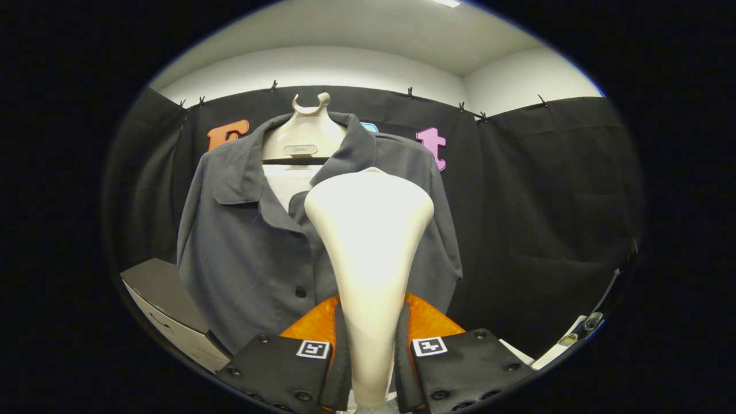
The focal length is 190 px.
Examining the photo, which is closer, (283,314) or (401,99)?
(283,314)

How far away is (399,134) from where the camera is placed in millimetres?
915

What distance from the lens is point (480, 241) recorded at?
1.013 metres

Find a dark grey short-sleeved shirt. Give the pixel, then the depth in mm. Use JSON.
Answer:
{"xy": [247, 253], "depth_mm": 205}

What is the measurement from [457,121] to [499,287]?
120.3cm

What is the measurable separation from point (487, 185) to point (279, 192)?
1.165 metres

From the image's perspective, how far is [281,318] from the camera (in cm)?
20.3

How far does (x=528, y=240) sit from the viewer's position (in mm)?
714

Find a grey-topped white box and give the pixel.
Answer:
(167, 310)

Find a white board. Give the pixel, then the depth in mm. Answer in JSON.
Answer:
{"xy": [287, 184], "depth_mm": 225}

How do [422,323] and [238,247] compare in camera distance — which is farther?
[238,247]

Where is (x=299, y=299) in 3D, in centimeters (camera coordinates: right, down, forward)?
(-9.6, 12.8, 20.9)

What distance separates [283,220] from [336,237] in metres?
0.124

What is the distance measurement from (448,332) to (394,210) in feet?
0.300

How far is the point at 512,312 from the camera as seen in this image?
675 mm

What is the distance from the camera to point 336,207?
0.120m

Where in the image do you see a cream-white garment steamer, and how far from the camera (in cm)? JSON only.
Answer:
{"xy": [369, 247], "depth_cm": 11.3}

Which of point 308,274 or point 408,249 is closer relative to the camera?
point 408,249

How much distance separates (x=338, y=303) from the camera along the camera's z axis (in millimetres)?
112

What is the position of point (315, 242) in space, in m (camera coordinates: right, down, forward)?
(-0.070, 0.039, 0.221)

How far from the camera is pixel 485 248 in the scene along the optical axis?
3.186 feet

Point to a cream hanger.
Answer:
(303, 135)
